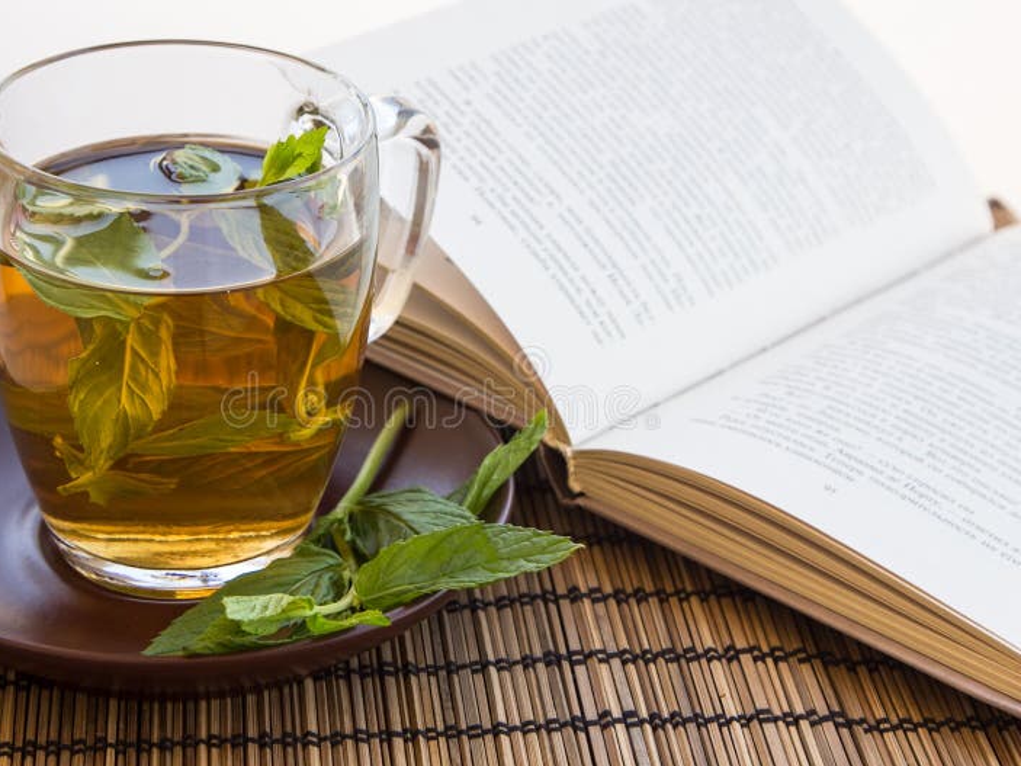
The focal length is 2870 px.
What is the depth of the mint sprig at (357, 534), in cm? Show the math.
Edge pixels: (148, 655), (520, 526)
Real size ≈ 7.2 cm
Size in pixels = sqrt((520 - 148)^2 + (655 - 526)^2) = 394 px
Depth = focal length * real size / size in pixels = 2870 * 7.2 / 394 = 52.4 cm
